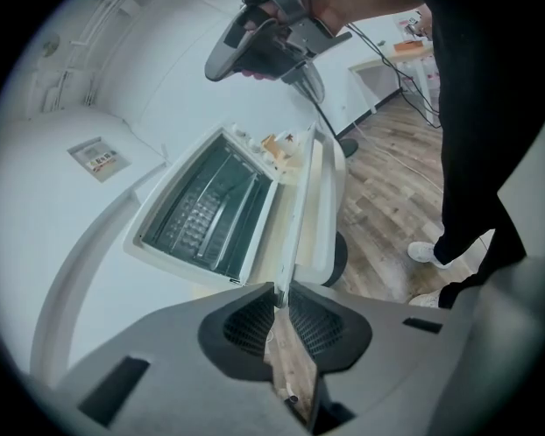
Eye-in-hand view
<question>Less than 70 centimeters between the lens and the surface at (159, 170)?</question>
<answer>No.</answer>
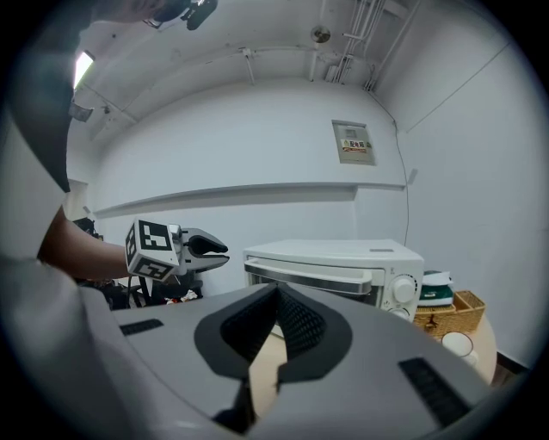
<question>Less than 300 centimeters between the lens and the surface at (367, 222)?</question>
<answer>Yes.</answer>
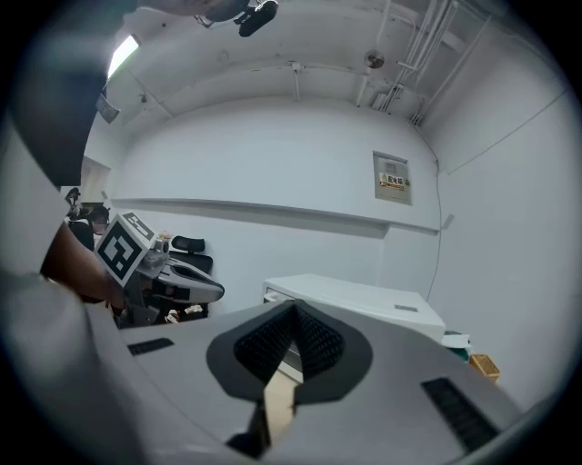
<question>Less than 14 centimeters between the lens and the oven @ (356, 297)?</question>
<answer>No.</answer>
